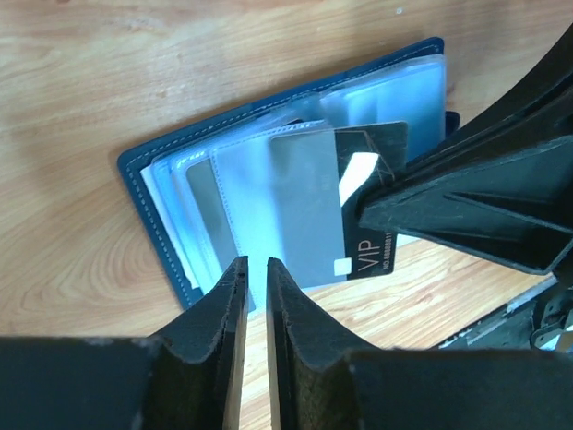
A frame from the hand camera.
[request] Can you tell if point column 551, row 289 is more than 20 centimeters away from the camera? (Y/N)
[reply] Y
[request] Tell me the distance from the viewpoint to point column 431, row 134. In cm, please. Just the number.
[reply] 19.1
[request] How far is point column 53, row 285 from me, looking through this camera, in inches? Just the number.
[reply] 5.9
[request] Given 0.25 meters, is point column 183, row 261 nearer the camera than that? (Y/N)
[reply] Y
